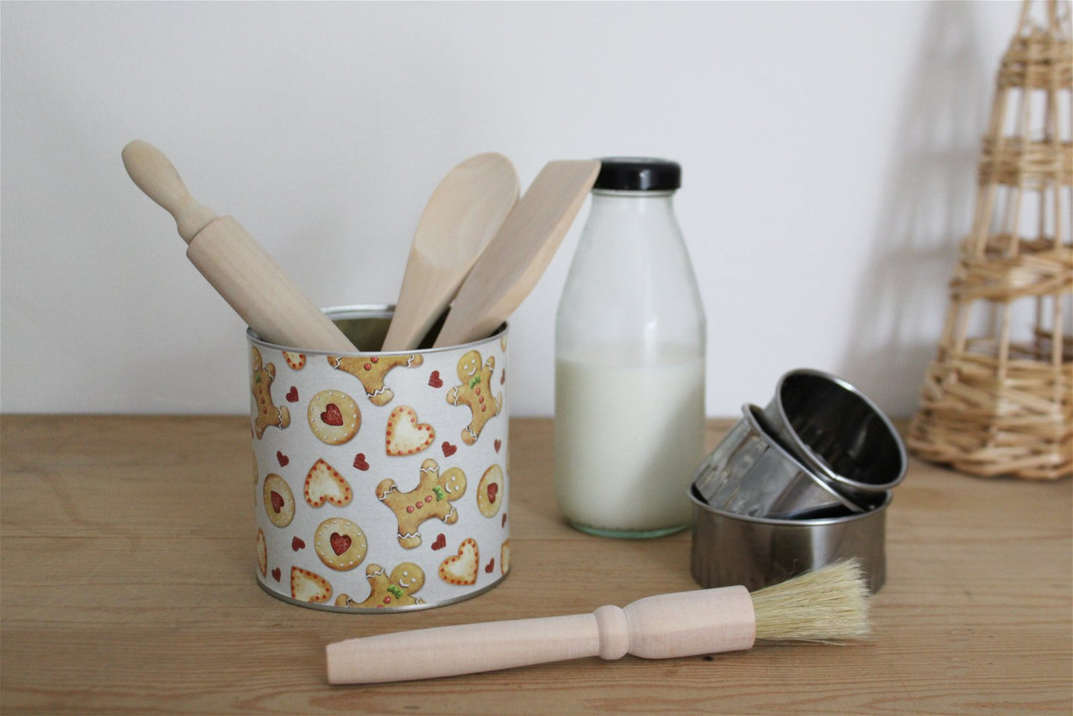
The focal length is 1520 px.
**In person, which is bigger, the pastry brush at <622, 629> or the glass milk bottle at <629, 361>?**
pastry brush

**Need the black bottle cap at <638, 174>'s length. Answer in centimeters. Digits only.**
3.5

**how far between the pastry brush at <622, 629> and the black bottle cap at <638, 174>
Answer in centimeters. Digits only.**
20.0

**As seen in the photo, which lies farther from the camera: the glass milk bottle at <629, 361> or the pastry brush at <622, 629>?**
glass milk bottle

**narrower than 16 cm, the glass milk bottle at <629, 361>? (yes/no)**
yes

